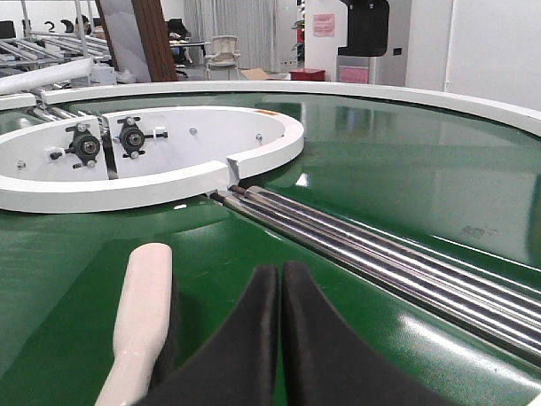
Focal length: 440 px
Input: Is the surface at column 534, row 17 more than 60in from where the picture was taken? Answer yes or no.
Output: yes
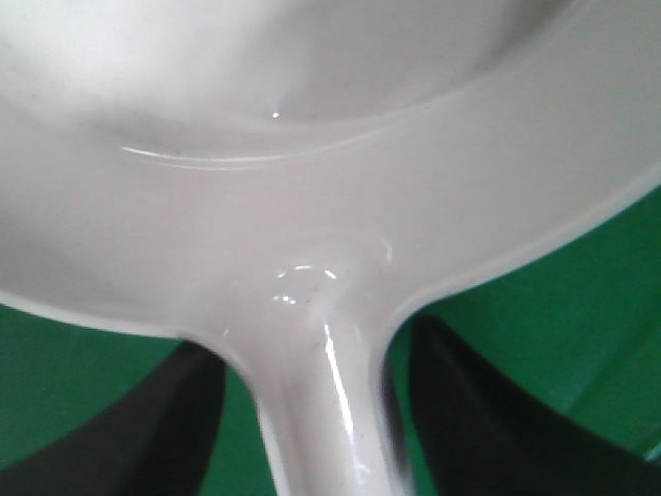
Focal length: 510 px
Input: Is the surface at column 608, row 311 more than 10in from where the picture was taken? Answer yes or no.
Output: no
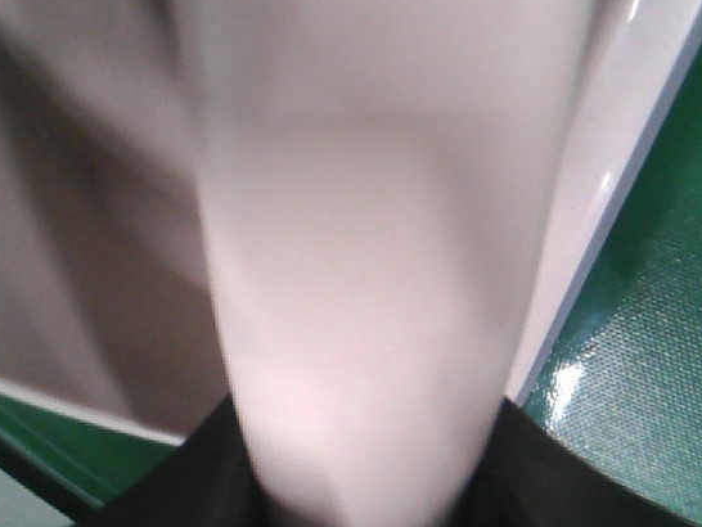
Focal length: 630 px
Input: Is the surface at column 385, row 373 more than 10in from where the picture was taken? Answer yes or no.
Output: no
